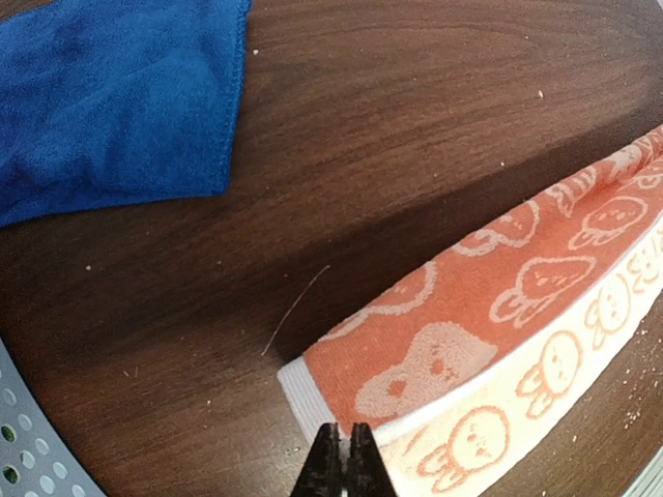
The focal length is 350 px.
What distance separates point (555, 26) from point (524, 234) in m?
0.220

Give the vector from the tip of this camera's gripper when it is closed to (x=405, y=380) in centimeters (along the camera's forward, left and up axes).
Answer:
(2.4, -2.2, 1.0)

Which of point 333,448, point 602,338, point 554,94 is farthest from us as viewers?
point 554,94

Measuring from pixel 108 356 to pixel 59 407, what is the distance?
0.048 metres

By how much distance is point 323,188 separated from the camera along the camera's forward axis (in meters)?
0.172

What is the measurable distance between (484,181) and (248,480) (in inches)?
8.53

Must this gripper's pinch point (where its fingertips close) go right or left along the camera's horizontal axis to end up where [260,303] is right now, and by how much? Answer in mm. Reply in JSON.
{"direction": "left", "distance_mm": 39}

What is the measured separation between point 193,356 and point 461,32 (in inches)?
10.22

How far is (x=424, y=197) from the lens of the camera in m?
0.184

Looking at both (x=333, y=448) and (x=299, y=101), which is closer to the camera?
(x=333, y=448)

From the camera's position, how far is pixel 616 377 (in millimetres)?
221

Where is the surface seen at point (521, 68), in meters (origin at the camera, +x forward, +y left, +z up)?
(0.207, -0.134, 0.140)

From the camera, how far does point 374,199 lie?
177mm

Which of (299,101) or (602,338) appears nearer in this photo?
(602,338)

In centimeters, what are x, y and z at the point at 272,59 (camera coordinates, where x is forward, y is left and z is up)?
(16.8, 3.7, 10.9)

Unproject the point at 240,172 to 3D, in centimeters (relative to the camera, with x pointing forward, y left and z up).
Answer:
(16.3, 4.9, 4.2)

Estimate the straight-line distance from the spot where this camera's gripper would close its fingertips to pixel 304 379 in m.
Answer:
0.045

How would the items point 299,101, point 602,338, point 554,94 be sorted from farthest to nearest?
point 554,94, point 299,101, point 602,338

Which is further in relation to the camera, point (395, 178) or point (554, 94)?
point (554, 94)

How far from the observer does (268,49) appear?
0.167 meters

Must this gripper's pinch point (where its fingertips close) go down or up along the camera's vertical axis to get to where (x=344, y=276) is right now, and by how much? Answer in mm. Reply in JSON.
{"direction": "up", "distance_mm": 44}

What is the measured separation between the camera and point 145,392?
148 millimetres

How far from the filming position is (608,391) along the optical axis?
219 mm

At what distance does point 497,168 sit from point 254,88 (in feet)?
0.491

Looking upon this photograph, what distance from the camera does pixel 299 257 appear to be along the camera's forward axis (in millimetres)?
168

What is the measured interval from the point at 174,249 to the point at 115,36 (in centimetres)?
12.5

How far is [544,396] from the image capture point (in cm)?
11.6
